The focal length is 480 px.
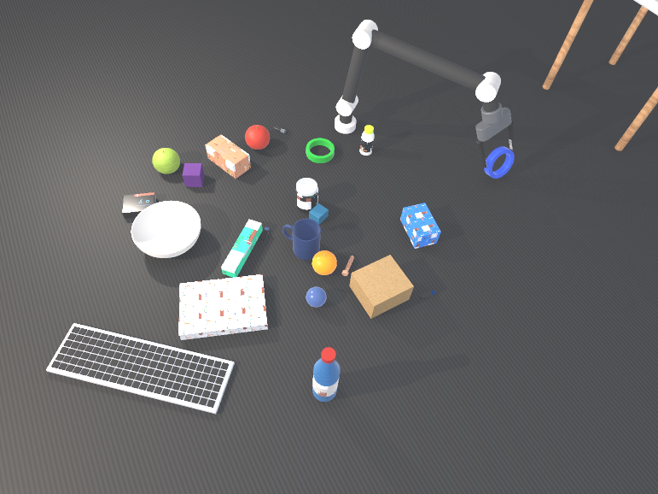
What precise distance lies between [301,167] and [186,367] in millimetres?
752

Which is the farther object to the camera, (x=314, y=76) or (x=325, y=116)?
(x=314, y=76)

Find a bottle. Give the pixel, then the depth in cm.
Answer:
(367,140), 160.8 cm

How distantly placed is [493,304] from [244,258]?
71.6 cm

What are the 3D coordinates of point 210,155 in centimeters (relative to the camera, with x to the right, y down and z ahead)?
(-38.9, -30.1, 159.4)

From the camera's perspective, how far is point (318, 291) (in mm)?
1294

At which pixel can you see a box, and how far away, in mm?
[136,203], 1468 mm

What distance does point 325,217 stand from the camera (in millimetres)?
1495

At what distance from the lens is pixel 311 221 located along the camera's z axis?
1.38m

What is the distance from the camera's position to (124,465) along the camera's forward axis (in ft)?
3.55

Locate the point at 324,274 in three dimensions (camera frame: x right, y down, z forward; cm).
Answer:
(-1.2, 7.8, 136.0)

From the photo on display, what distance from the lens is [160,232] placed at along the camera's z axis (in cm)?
144.0

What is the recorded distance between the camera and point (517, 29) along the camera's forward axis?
2.15 m

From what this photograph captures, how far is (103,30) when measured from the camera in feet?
6.58

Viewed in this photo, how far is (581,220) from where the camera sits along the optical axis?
1545mm

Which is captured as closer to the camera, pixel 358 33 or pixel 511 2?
pixel 358 33

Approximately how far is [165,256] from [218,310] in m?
0.22

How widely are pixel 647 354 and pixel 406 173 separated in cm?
86.8

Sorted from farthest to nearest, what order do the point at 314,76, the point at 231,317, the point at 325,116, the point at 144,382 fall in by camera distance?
the point at 314,76, the point at 325,116, the point at 231,317, the point at 144,382
